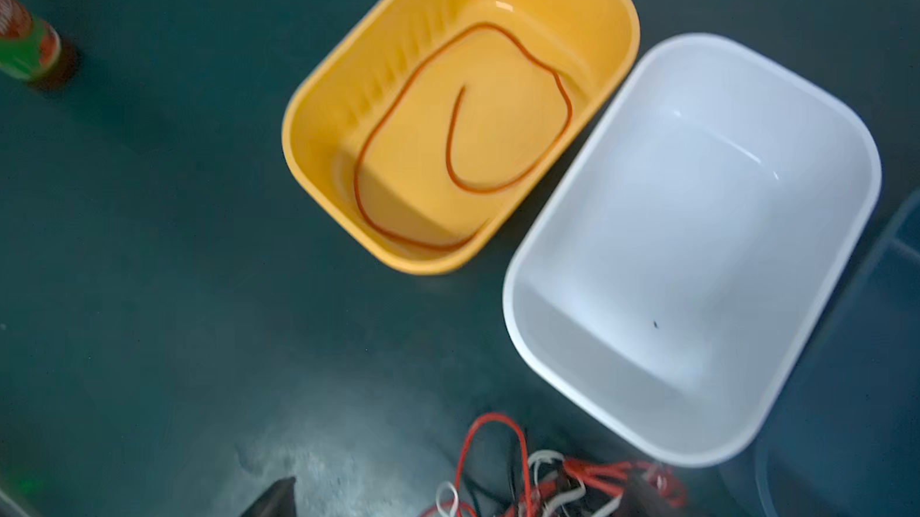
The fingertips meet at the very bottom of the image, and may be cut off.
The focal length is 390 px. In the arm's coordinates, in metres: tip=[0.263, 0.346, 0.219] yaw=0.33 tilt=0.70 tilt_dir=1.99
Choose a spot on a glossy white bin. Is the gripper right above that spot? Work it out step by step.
Glossy white bin: at (680, 260)
Spot straight below the gripper: (475, 414)
Offset right in the image ≈ 0.157 m
Offset up in the image ≈ 0.106 m
Image right, in the arm's axes = (cos(yaw), sin(yaw)) = (cos(0.33), sin(0.33)) = (0.946, 0.324)
Image up, in the arm's axes = (-sin(yaw), cos(yaw)) = (-0.324, 0.946)
Move = offset right × image right + offset up × image up = 0.157 × (0.946, 0.324) + 0.106 × (-0.324, 0.946) = (0.114, 0.151) m
Goal = tip + move = (0.263, 0.346) + (0.114, 0.151) = (0.377, 0.497) m
Length of the move = √(0.114² + 0.151²) = 0.189 m
Lined up (within 0.02 m)? 0.189 ≥ 0.02, so no
